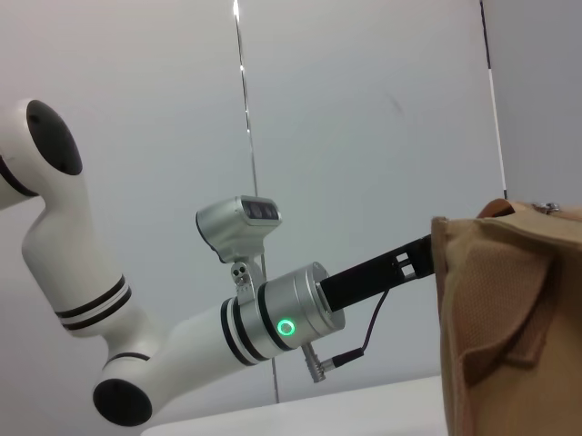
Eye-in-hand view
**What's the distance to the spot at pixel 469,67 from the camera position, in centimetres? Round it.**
About 87 centimetres from the camera.

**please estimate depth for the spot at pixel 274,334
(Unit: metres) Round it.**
Estimated at 0.45 metres.

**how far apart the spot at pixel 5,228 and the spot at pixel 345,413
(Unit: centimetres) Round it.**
About 55 centimetres.

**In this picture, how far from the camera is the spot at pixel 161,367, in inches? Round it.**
Around 19 inches.

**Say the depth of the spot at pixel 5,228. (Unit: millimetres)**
800 millimetres, roughly.

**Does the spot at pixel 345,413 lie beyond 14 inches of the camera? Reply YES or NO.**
YES

